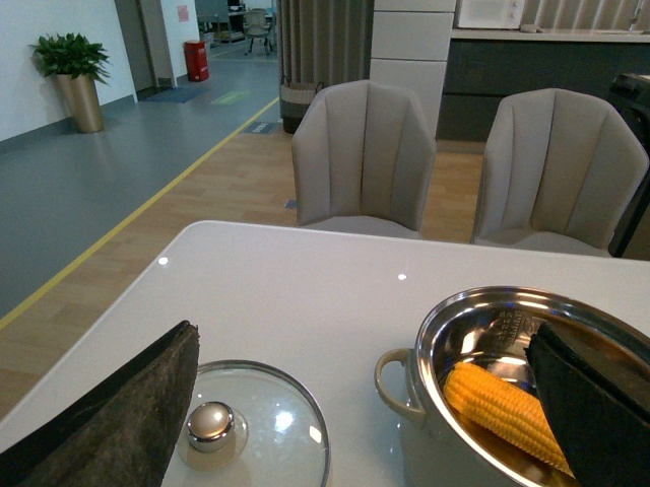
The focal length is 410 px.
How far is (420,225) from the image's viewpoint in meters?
1.451

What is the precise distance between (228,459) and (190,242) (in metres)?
0.498

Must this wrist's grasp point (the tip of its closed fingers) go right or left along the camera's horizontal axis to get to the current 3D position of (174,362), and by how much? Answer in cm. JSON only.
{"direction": "left", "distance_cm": 4.0}

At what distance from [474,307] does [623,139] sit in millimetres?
1107

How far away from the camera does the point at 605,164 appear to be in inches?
48.43

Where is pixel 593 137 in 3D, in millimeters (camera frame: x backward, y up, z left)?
(-1233, 344, -827)

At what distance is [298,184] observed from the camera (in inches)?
56.07

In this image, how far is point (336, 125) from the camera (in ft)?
4.522

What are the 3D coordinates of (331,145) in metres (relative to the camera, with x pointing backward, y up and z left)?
(-1.413, 0.362, -0.026)

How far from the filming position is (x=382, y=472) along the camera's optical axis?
41.7 cm

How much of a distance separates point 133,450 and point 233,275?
0.664 metres

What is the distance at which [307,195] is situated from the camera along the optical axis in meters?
1.441

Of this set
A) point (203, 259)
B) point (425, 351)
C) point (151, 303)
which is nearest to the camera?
point (425, 351)

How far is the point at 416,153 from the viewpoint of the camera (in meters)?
1.330

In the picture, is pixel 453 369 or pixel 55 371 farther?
pixel 55 371

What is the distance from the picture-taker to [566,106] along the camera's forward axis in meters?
1.226

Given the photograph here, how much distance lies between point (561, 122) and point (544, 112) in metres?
0.059

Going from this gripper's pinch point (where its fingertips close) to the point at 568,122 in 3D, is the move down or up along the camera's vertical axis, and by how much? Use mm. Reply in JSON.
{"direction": "up", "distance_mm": 414}

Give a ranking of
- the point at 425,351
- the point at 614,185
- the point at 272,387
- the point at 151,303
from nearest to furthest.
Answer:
the point at 425,351 → the point at 272,387 → the point at 151,303 → the point at 614,185

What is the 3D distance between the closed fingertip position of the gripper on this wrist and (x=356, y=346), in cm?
48.7

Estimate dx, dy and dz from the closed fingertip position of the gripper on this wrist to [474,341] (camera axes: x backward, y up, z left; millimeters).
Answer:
(-340, -79, -156)

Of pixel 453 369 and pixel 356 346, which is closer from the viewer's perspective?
pixel 453 369

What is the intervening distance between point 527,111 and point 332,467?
1228mm

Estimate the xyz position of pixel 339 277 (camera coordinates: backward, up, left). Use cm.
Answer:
(-71.9, -4.9, -2.8)

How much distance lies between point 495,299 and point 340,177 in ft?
3.576

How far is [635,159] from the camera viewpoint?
117.5 centimetres

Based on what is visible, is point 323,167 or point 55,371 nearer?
point 55,371
